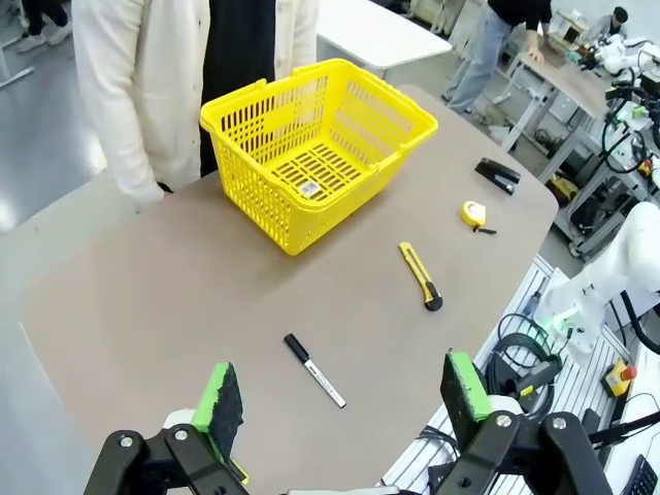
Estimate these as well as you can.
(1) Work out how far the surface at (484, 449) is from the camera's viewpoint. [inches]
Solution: Somewhere near 3.2 in.
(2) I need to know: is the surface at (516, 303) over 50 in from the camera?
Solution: no
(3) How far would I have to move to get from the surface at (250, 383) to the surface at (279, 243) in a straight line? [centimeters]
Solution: Looks like 23.3 cm.
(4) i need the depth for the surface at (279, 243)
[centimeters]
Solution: It's 62.0 cm away.
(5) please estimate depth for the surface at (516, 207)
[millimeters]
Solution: Approximately 864 mm.
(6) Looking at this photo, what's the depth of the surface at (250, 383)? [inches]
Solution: The surface at (250, 383) sits about 20.1 in away.
